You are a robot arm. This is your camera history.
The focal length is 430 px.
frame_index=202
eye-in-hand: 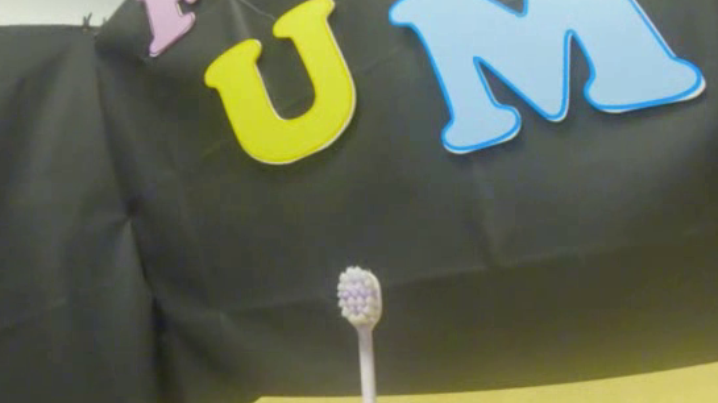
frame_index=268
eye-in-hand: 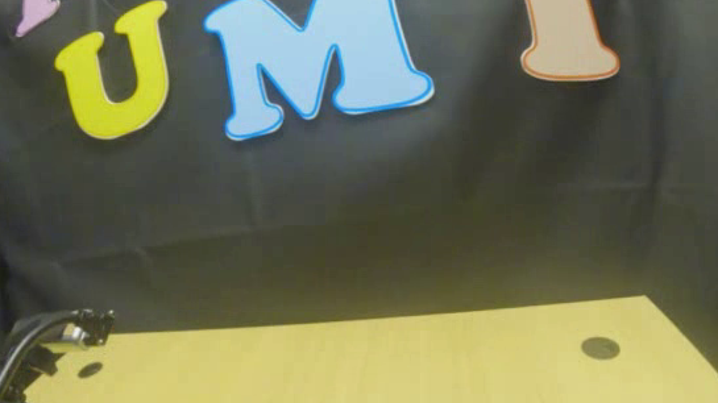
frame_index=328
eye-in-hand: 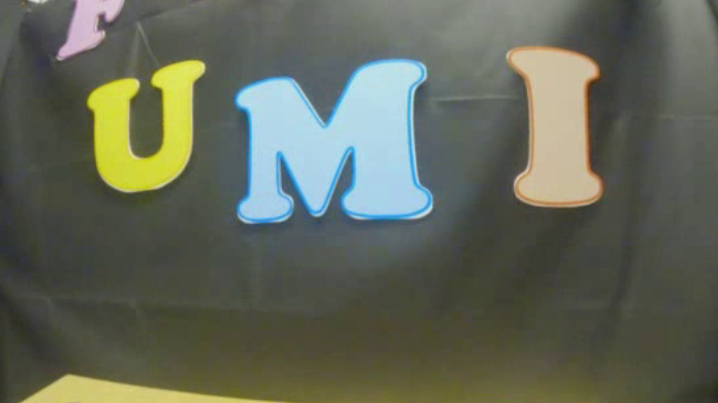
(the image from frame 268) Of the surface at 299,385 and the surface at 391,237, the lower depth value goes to the surface at 299,385.
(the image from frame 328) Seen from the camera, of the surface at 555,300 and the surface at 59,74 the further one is the surface at 59,74.
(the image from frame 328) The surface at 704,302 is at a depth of 54 cm.
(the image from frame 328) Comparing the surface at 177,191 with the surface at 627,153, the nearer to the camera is the surface at 627,153.
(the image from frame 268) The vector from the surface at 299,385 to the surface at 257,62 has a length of 59 cm.
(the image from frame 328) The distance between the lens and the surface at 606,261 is 61 cm.
